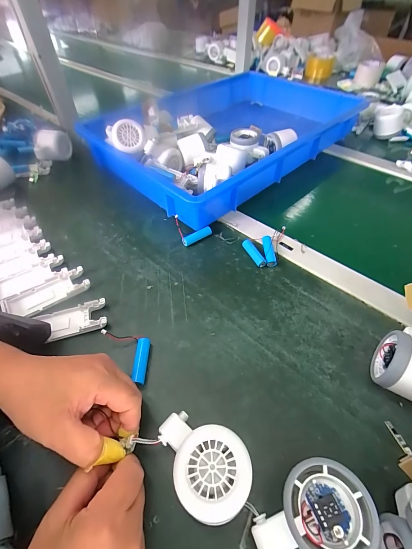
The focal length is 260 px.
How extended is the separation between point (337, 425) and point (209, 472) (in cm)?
14.1

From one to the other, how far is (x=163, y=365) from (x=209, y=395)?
0.200 feet

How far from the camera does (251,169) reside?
1.324 feet

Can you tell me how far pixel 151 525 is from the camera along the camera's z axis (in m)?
0.211

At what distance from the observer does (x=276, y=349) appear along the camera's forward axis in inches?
11.96

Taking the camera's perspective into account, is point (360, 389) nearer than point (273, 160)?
Yes

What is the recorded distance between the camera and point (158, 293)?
357 mm

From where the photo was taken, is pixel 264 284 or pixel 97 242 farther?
pixel 97 242

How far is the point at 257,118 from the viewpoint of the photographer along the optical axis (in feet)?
2.482

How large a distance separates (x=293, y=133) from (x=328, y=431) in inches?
19.58

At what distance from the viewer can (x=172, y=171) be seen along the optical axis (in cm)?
44.8

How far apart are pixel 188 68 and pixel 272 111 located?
689 millimetres

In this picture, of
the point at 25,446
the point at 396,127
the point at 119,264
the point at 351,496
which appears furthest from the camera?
the point at 396,127

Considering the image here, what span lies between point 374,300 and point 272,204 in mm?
273

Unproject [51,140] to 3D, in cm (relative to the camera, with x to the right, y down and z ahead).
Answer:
(-32.8, -28.4, 55.0)

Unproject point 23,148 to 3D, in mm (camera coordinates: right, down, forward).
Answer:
(-414, -285, 589)

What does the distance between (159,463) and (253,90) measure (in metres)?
0.895

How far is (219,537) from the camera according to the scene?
0.681ft

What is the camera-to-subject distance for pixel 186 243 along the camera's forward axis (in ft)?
1.337

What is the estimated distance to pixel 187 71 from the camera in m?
1.217

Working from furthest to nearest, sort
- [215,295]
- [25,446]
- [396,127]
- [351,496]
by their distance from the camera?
[396,127] > [215,295] > [25,446] > [351,496]

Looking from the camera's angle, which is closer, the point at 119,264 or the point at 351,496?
the point at 351,496

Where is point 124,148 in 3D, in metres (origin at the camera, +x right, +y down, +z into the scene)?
(-0.141, -0.219, 0.451)
